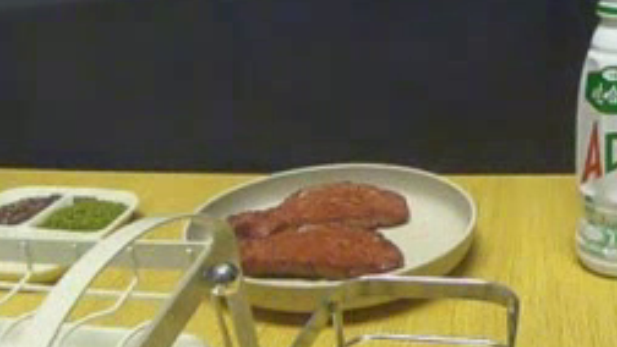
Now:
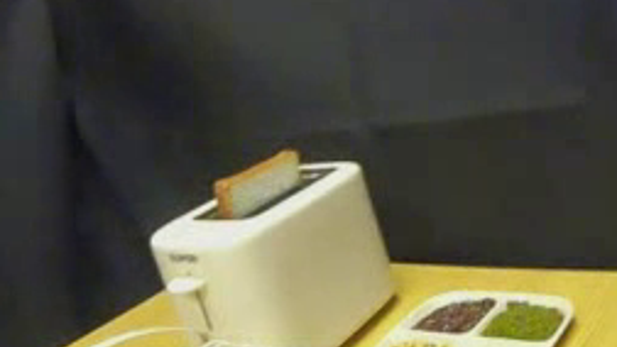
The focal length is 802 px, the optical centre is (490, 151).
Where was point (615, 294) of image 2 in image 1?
[191, 190]
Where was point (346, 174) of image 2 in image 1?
out of view
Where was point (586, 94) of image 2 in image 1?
out of view
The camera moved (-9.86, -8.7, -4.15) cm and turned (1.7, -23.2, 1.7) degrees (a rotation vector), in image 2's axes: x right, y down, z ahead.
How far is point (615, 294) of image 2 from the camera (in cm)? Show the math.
In image 1: (191, 190)
Lens distortion: too large to triangulate
Depth ≈ 73.8 cm
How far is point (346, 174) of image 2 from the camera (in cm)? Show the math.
In image 1: out of view, so can't triangulate
Depth ≈ 74.8 cm
